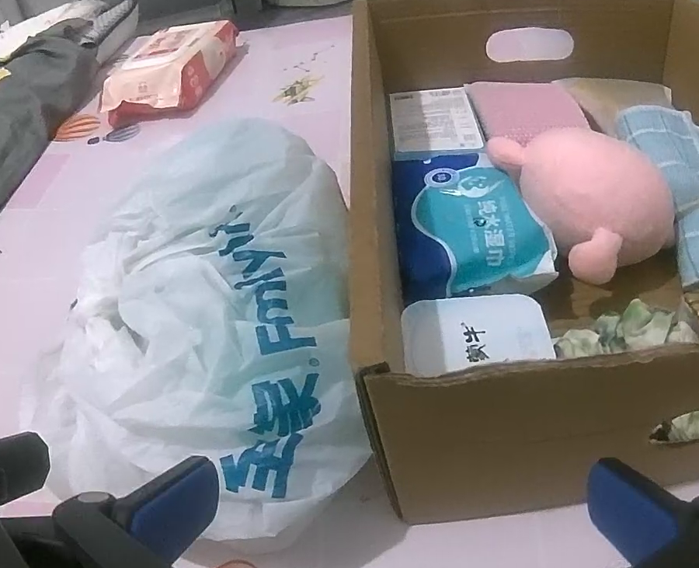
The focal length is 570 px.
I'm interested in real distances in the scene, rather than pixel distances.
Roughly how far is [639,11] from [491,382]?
42.6cm

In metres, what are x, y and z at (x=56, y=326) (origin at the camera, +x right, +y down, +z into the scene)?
(-0.215, 0.028, 0.385)

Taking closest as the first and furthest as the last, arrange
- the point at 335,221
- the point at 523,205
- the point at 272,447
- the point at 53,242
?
the point at 272,447 < the point at 335,221 < the point at 523,205 < the point at 53,242

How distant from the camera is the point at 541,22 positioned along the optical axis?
44.2 cm

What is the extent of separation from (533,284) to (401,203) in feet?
0.310

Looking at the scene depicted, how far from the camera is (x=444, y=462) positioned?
0.207 meters

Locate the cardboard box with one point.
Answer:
(663, 419)

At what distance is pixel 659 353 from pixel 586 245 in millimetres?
137

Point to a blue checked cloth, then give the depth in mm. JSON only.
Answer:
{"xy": [672, 148], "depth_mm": 341}

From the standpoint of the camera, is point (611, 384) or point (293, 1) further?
point (293, 1)

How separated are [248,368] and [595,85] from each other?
0.399 meters

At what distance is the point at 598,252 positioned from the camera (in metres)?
0.283

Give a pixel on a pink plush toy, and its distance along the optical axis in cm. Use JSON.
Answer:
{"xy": [593, 195], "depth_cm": 29.2}

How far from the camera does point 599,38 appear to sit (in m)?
0.446

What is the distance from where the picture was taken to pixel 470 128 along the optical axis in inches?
17.46

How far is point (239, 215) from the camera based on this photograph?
27.2 centimetres

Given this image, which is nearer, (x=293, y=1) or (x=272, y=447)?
(x=272, y=447)

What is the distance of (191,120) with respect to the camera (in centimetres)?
58.9

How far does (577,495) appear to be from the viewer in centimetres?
23.3

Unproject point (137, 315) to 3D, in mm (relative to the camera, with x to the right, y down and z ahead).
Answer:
(-92, 12, 239)
